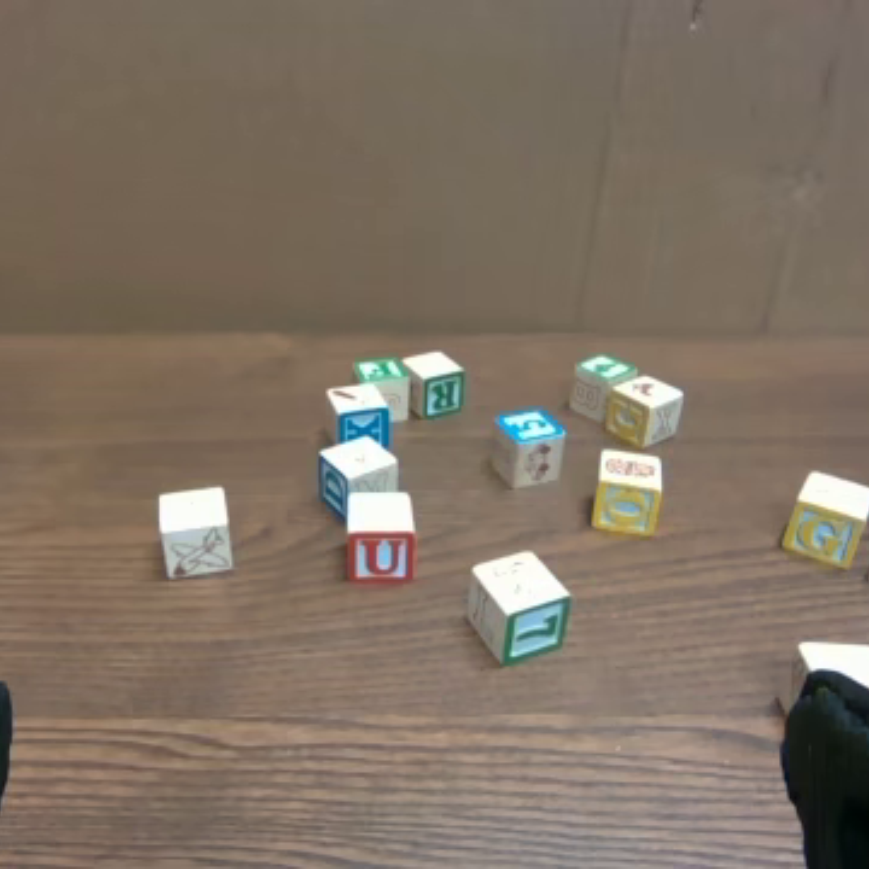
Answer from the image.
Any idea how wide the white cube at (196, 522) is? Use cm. That'd be about 2.9cm.
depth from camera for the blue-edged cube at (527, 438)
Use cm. 41.8cm, roughly.
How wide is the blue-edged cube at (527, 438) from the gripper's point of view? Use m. roughly 0.036m
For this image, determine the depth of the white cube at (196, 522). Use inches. About 14.0in.
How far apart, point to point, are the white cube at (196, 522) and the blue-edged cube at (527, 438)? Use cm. Around 17.8cm, point to point.
